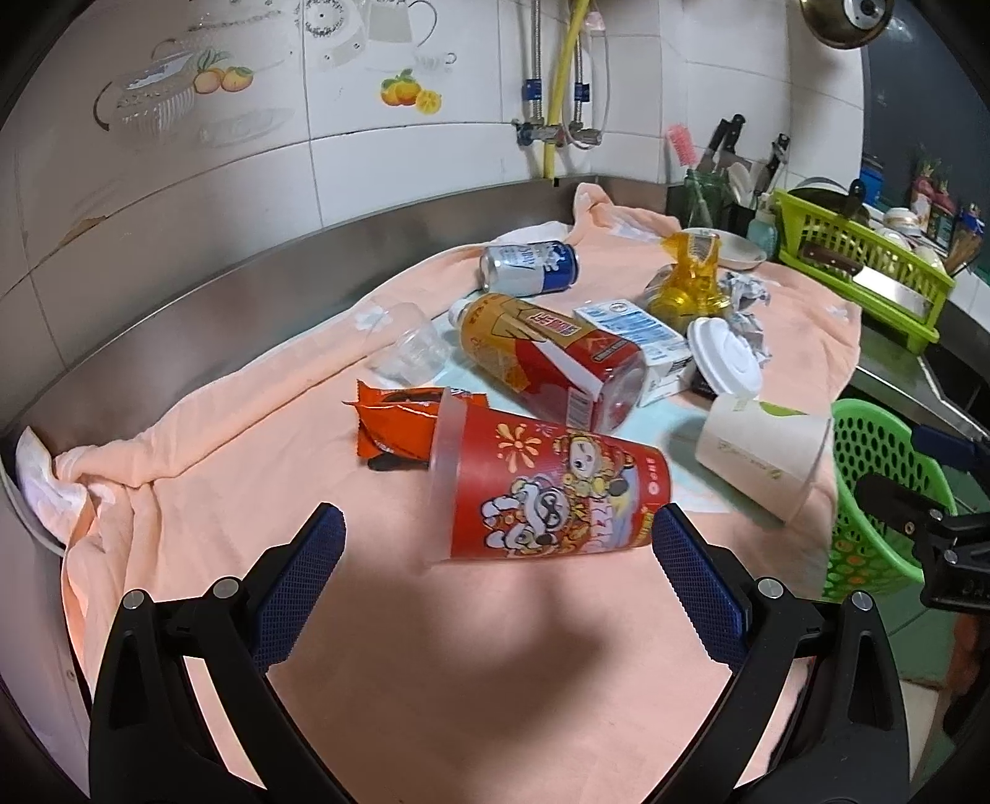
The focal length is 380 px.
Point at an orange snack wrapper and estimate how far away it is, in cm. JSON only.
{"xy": [396, 422], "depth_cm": 22.6}
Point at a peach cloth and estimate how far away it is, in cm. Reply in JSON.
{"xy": [568, 679], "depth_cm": 14.0}
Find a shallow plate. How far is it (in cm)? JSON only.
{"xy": [737, 255], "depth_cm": 60.4}
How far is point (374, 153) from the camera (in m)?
0.369
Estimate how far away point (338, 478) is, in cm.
24.1
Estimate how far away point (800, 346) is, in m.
0.361
